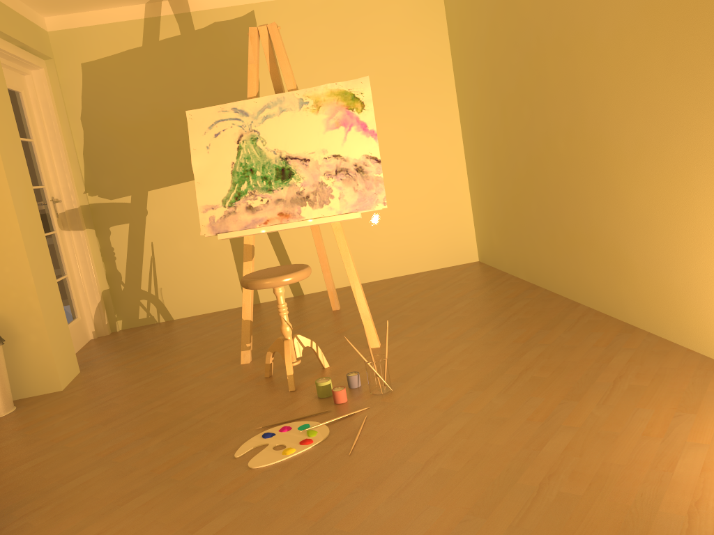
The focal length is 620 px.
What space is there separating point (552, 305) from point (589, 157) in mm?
909

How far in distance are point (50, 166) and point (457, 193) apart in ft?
10.3

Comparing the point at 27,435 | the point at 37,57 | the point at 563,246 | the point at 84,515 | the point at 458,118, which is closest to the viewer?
the point at 84,515

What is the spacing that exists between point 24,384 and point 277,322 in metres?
1.57

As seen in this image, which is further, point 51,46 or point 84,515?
point 51,46

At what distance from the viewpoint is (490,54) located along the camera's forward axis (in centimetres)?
417

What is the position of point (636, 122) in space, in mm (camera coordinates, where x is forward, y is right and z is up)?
(2700, 1219, 632)

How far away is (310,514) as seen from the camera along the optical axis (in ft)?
6.11

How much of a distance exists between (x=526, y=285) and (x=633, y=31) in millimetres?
1926

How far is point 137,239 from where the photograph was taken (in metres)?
4.85

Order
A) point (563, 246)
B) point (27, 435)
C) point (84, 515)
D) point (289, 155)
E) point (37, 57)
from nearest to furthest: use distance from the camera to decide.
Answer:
1. point (84, 515)
2. point (27, 435)
3. point (289, 155)
4. point (563, 246)
5. point (37, 57)

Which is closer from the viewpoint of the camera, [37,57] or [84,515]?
[84,515]

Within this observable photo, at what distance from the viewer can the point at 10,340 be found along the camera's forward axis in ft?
11.4

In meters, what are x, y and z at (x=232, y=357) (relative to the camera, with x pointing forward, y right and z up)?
(3.66, -0.74, -0.53)

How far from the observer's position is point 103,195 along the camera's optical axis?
4762mm

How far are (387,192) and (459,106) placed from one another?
91 centimetres

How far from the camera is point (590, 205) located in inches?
127

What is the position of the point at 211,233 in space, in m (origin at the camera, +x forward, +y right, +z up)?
(3.43, -0.81, 0.19)

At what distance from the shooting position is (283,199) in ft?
11.1

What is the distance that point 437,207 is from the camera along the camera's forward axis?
5144 mm

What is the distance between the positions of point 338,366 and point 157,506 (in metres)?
1.27

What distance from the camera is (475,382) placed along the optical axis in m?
2.65

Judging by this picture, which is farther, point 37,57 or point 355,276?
point 37,57
